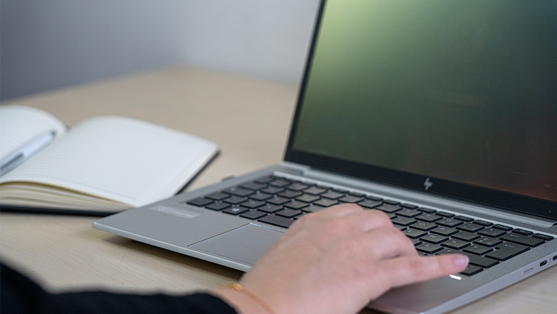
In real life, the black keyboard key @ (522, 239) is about 3 centimetres long.
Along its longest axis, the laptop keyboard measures 28 centimetres.
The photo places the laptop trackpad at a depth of 61 centimetres.
